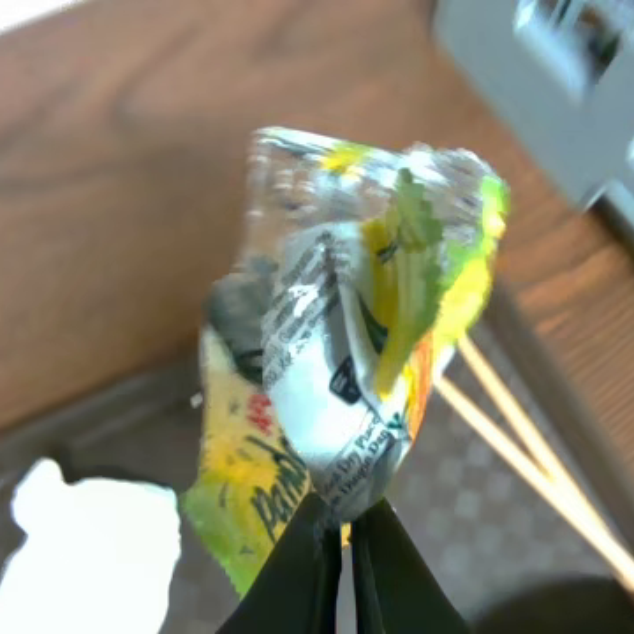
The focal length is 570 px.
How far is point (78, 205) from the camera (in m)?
0.319
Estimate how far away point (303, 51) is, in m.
0.366
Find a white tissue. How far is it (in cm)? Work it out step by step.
Location: (88, 571)
Opposite edges: (19, 549), (168, 585)
Apparent span = sqrt((168 - 19)^2 + (585 - 549)^2) = 153 px
Actual span ≈ 6.3 cm
Distance = focal length * actual span / apparent span = 570 * 6.3 / 153 = 23.5 cm
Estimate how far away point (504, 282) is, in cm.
31.5
